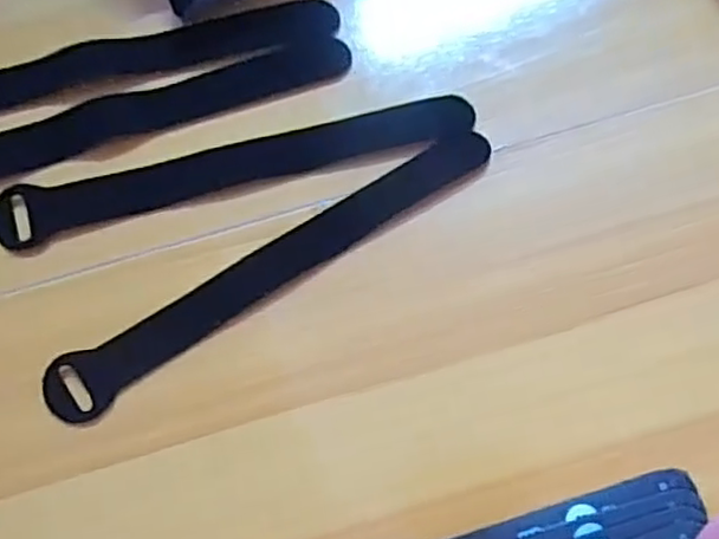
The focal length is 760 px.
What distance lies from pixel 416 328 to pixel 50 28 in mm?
205

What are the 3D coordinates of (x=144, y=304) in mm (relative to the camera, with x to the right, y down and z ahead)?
(-84, 14, 306)

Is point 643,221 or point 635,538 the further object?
point 643,221

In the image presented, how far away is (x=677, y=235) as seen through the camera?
1.003 feet

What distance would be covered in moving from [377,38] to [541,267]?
0.12m

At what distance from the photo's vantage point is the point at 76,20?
1.140 ft

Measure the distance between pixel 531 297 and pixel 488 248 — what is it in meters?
0.03

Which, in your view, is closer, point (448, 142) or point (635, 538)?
point (635, 538)

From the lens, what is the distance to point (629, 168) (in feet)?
1.02

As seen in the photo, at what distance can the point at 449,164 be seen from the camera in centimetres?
31.4

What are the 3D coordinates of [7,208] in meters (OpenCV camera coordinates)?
(-0.141, -0.024, 0.321)

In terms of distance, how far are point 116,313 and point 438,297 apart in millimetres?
127

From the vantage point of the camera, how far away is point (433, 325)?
30.1 cm

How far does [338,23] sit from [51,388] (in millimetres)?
190

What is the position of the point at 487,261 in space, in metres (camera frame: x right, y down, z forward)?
(0.053, -0.003, 0.304)

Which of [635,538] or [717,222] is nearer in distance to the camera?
[635,538]

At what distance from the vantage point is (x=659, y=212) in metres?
0.31

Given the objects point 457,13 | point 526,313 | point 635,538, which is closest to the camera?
point 635,538

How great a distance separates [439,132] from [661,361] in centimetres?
13.0

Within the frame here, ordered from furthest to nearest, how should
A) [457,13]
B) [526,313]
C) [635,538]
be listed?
[457,13] > [526,313] > [635,538]

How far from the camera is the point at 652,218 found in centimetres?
30.8

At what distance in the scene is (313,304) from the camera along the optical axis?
0.30 m

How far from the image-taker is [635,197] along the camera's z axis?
309 mm
